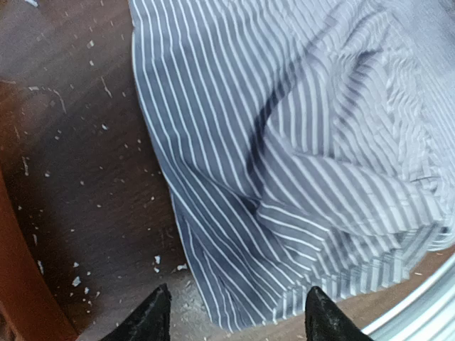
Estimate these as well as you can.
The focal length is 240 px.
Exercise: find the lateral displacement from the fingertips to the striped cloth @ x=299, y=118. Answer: 3.7cm right
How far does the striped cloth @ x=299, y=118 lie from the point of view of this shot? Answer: ~13.7cm
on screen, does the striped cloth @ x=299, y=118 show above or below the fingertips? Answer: above
